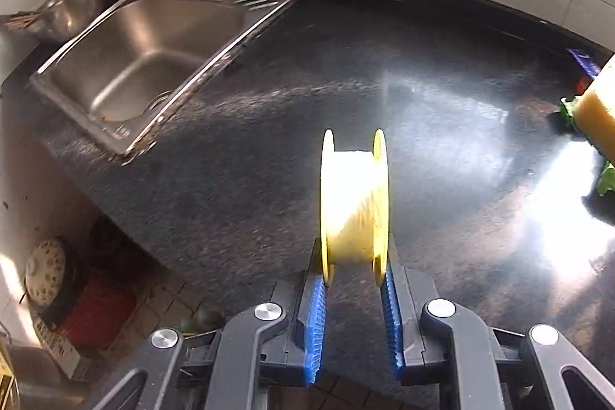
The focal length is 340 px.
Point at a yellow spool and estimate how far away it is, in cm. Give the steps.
Pixel: (354, 211)
Opposite edges: (320, 207), (388, 207)
Apparent span = 388 - 320 = 68 px
True span ≈ 2.1 cm
Distance = focal length × true span / apparent span = 340 × 2.1 / 68 = 10.5 cm
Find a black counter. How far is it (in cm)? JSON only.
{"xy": [403, 114], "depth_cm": 37.0}
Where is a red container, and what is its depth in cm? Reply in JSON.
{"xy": [99, 307], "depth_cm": 77.1}
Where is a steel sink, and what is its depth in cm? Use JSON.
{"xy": [145, 65], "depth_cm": 70.9}
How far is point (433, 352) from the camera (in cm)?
6.8
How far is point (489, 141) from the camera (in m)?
0.347
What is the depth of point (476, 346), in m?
0.063
